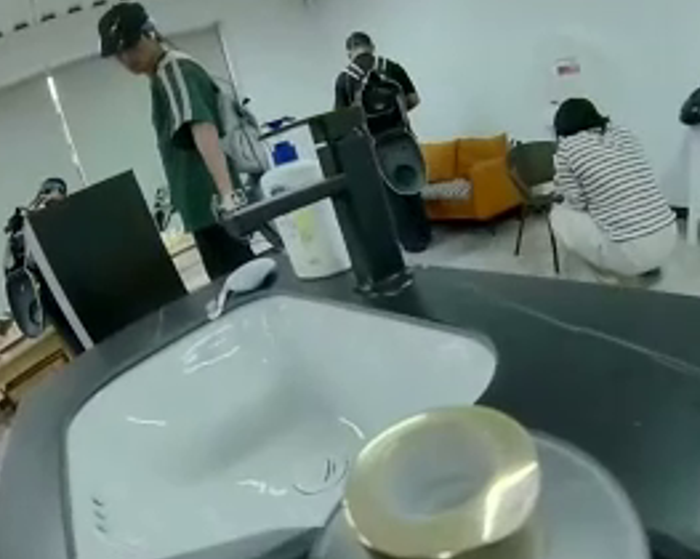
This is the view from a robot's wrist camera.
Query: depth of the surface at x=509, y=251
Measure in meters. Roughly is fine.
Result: 2.45 m
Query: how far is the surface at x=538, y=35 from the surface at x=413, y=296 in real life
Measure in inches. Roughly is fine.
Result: 123 in
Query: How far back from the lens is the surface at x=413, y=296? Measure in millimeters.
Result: 383 mm
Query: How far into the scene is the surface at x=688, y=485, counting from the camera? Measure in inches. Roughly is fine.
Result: 4 in
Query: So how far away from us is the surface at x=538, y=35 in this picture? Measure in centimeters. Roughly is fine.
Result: 256 cm
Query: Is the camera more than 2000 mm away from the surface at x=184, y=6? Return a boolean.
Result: True
